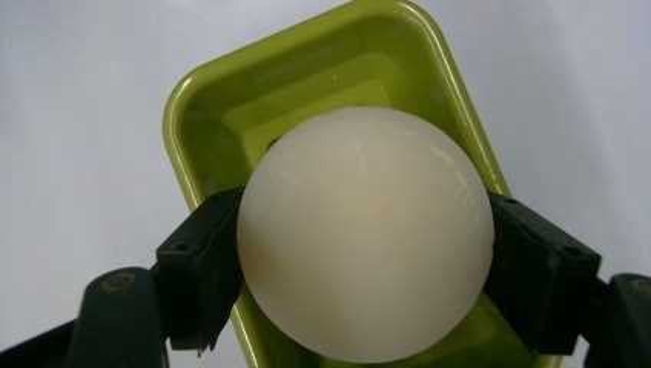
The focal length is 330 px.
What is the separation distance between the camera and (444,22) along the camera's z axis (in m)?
0.14

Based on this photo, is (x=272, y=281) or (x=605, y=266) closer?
(x=272, y=281)

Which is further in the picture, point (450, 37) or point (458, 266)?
point (450, 37)

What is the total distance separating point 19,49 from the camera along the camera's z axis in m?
0.15

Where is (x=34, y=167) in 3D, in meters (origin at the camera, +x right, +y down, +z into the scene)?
(-0.130, -0.007, 0.148)

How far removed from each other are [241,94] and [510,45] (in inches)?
4.26

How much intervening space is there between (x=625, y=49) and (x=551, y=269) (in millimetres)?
121

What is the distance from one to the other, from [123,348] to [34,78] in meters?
0.16

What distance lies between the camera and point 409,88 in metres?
0.12

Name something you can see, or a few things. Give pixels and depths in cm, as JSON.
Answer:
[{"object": "cream oval soap bar", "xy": [366, 246], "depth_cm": 6.6}, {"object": "green soap dish", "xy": [200, 98], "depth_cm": 10.7}]

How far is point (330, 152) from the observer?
0.07m

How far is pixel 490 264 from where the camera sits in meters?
0.08

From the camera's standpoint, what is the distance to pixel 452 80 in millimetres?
98

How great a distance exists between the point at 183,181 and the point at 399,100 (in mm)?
80

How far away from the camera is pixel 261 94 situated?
11.9 centimetres

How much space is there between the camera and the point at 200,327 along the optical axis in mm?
63

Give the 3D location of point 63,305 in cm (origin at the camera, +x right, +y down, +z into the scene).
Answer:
(-11.4, 5.4, 14.5)

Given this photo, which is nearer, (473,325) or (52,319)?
(473,325)
